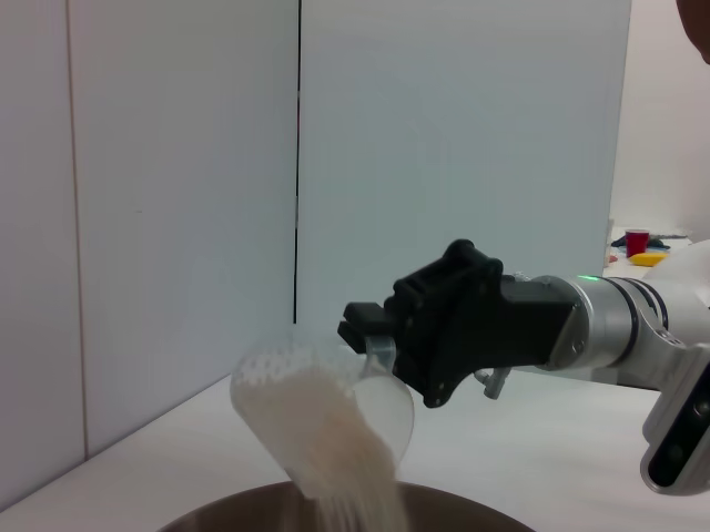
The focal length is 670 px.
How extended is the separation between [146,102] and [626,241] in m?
1.708

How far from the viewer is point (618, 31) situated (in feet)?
2.522

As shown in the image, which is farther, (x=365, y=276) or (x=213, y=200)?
(x=365, y=276)

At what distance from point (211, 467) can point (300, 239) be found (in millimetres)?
428

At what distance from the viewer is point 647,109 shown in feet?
7.859

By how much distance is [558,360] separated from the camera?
42.7 centimetres

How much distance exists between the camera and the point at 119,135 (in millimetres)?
593

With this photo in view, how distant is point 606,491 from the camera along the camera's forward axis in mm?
563

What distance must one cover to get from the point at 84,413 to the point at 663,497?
0.489 metres

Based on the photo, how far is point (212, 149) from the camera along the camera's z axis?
2.399ft

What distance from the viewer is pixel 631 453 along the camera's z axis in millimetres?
633

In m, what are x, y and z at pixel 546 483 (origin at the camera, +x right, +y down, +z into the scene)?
(0.167, 0.181, 0.572)

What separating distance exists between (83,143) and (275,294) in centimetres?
40.0

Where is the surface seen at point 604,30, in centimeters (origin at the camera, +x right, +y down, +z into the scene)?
(29.0, -27.1, 77.3)

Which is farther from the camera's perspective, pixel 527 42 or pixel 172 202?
pixel 527 42

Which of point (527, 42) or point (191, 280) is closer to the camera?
point (191, 280)

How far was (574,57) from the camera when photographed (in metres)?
0.788
